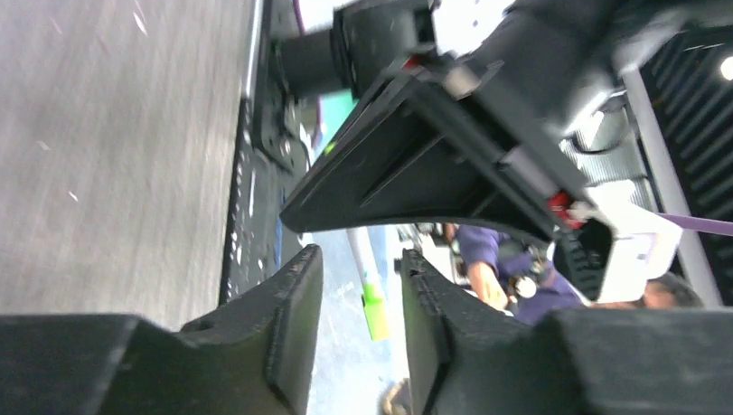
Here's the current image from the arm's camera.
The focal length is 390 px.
<question>Distance of the spot at pixel (596, 21) from the lens?
[A] 0.078 m [B] 0.497 m [C] 0.268 m [D] 0.145 m</question>
<answer>[D]</answer>
<question>Distance of the spot at pixel (192, 84) from the lens?
[A] 0.259 m [B] 0.119 m</question>
<answer>[A]</answer>
<question>Distance of the capped pen at (372, 304) from the lens?
[A] 0.201 m [B] 0.346 m</question>
<answer>[A]</answer>
<question>Distance of the spot at pixel (175, 44) from the lens?
[A] 0.247 m [B] 0.523 m [C] 1.106 m</question>
<answer>[A]</answer>
<question>Distance of the spot at pixel (297, 22) from the lens?
[A] 0.431 m [B] 0.692 m</question>
<answer>[A]</answer>
